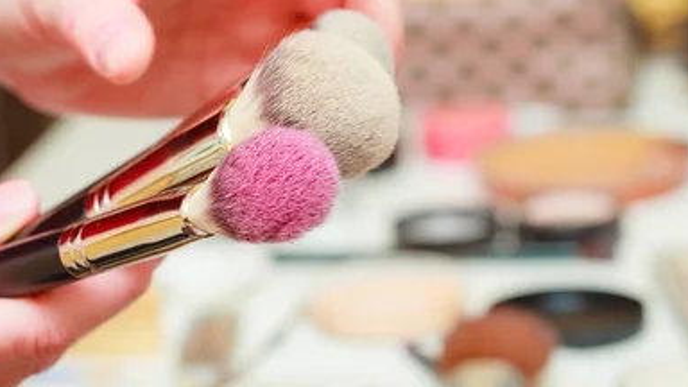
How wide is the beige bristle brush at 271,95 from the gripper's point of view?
about 41 millimetres
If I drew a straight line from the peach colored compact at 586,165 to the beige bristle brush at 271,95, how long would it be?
about 491 millimetres
